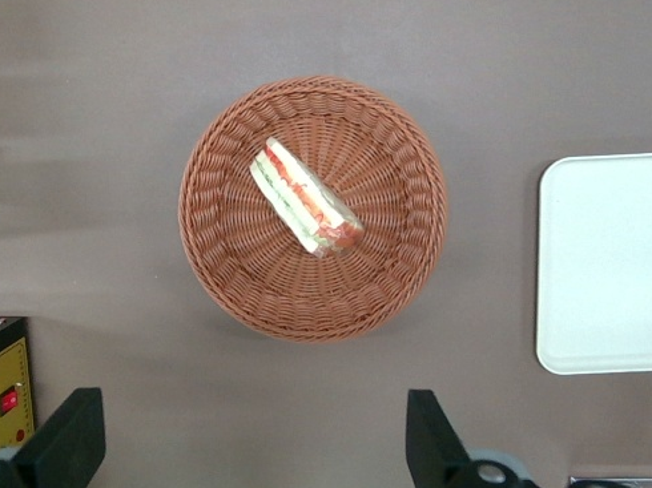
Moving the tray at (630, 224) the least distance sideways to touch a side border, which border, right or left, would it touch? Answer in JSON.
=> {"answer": "right"}
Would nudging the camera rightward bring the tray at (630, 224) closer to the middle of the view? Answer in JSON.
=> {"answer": "yes"}
